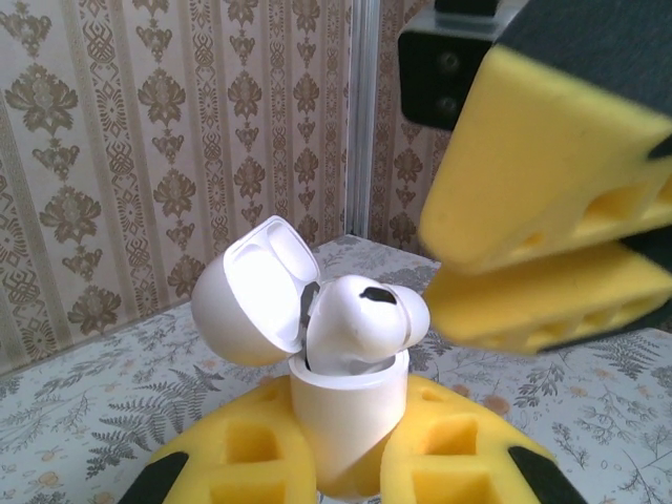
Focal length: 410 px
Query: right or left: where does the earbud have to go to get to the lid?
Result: left
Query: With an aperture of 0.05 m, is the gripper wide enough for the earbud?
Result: yes
